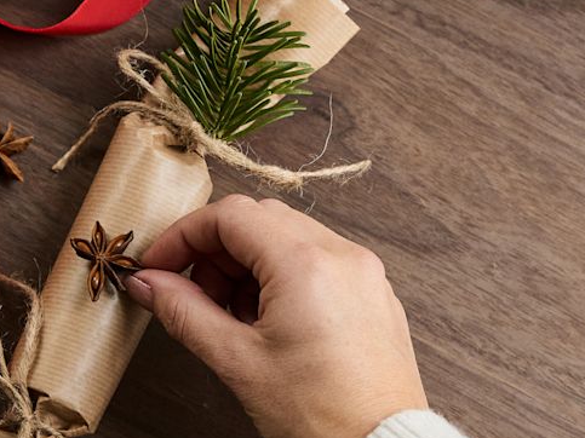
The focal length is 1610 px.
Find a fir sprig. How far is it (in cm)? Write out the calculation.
Location: (236, 68)
Edges: (177, 28), (300, 110)
Size in the image = √((300 − 177)² + (110 − 28)²) = 148 px
Actual size ≈ 5.7 cm
Depth = focal length × actual size ÷ size in the image = 1610 × 5.7 ÷ 148 = 62.0 cm
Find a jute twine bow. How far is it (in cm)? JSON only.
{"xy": [13, 414], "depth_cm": 61.4}
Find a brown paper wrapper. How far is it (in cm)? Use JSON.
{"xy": [103, 330], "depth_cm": 61.7}
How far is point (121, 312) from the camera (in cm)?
62.0
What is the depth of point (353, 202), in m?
0.653
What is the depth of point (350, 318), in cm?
57.7
